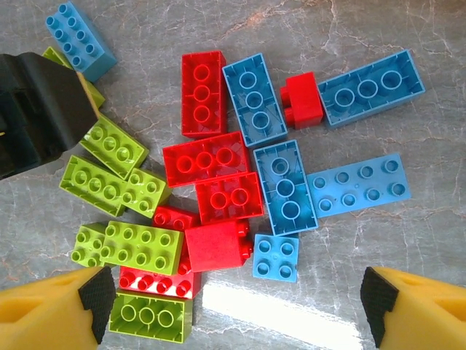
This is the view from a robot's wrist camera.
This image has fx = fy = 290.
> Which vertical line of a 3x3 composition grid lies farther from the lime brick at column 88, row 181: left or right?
right
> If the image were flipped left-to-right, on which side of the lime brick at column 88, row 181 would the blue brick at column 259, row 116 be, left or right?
left
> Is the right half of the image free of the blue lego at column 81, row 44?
yes
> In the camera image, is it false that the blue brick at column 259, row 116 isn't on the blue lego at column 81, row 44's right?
yes
